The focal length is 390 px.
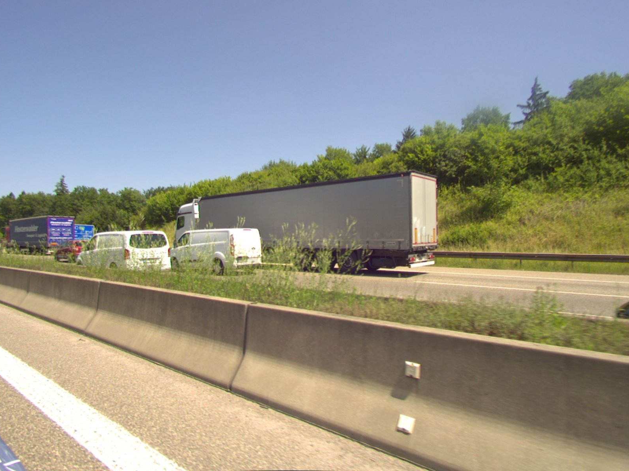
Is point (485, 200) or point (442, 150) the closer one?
point (485, 200)

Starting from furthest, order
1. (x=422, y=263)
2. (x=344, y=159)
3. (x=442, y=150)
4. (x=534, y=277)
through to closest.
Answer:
(x=344, y=159) → (x=442, y=150) → (x=422, y=263) → (x=534, y=277)

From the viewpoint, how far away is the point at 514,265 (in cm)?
1885

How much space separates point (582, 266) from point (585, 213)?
6.09 meters

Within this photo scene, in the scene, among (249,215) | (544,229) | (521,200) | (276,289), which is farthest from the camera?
(521,200)

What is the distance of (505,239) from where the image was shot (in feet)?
75.0

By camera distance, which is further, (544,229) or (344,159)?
(344,159)

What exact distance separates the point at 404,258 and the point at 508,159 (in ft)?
40.1

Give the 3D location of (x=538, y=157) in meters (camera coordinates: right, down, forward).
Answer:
(14.58, -4.93, 26.50)

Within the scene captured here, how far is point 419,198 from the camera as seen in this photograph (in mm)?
14828

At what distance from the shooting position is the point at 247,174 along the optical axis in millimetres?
46373

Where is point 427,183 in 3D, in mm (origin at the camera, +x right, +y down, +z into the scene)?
(4118, -1878, 14676)

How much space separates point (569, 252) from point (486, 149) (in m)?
8.58

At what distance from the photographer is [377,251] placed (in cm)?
1629

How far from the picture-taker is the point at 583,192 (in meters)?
23.9

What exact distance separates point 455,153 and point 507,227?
9.15 metres

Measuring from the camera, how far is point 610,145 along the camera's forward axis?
2467 centimetres

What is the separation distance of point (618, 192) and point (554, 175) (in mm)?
3289

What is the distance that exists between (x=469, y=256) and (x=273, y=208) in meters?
10.1

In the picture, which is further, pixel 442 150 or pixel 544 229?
pixel 442 150

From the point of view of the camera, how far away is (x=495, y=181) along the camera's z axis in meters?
28.3

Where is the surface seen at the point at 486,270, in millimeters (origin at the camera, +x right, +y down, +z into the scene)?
(7927, 1575, 18647)

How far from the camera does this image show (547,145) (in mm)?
26991
